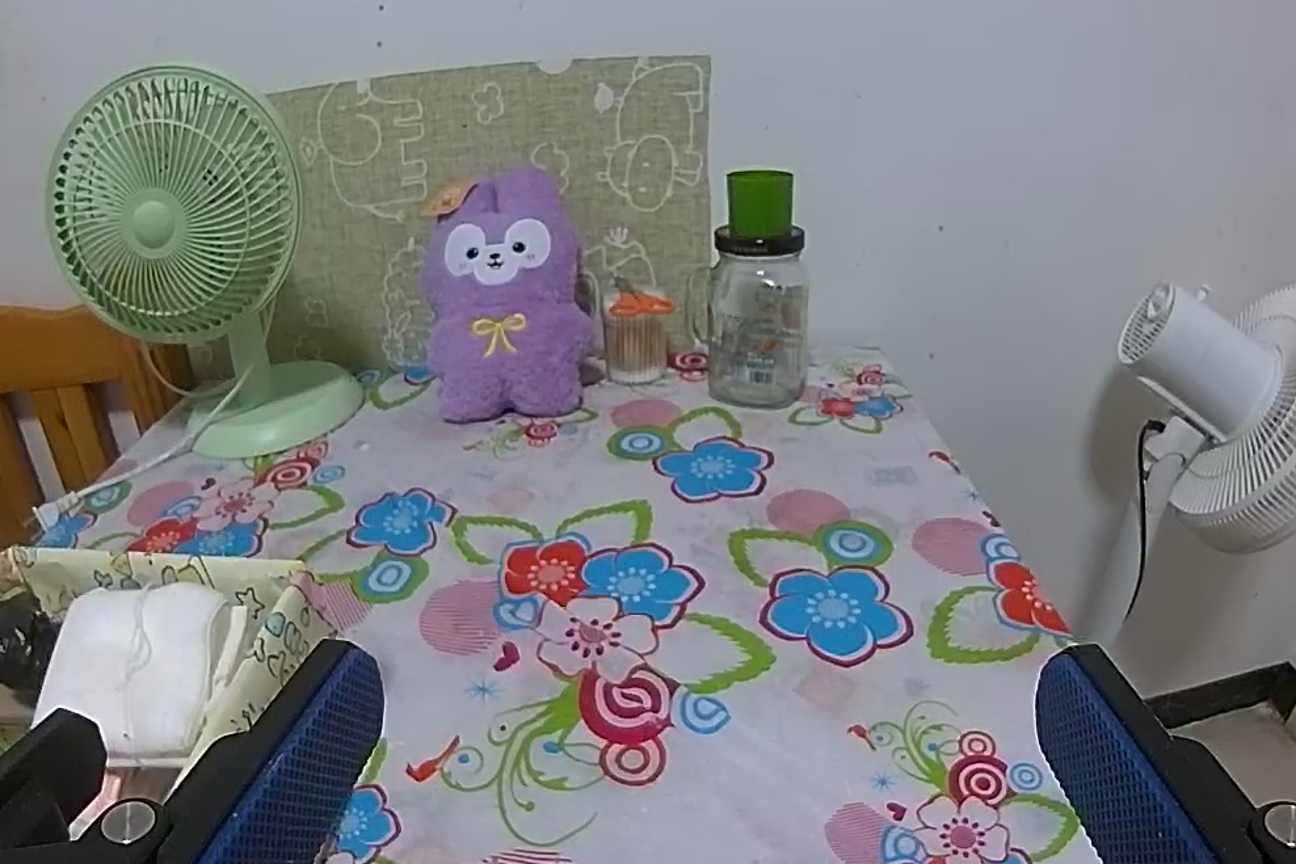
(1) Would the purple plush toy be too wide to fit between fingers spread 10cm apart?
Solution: Yep.
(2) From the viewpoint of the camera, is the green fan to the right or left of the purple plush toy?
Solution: Left.
